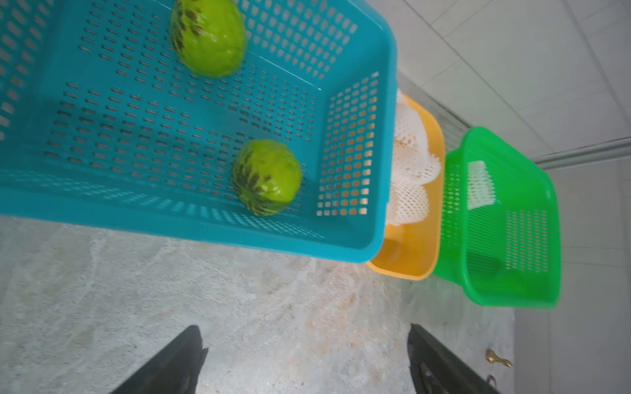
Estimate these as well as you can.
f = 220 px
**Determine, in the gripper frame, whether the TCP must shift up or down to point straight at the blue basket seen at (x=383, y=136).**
Up.

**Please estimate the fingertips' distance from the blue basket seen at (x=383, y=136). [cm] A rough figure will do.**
21 cm.

